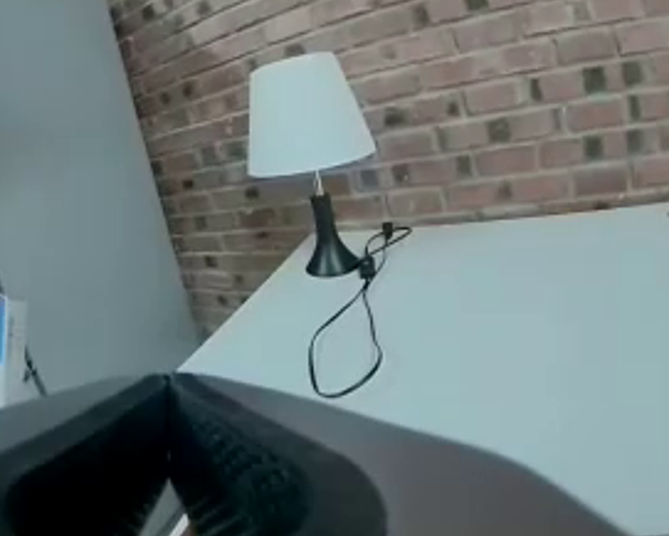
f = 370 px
Looking through the camera, the point at x=445, y=206 is about 78.8 cm away.
Looking through the camera, the point at x=445, y=117 is about 71.2 cm away.
Looking through the camera, the point at x=282, y=211 is about 88.3 cm away.
Looking through the camera, the point at x=62, y=268 is about 60.2 cm away.
Looking through the camera, the point at x=443, y=208 is about 79.1 cm away.
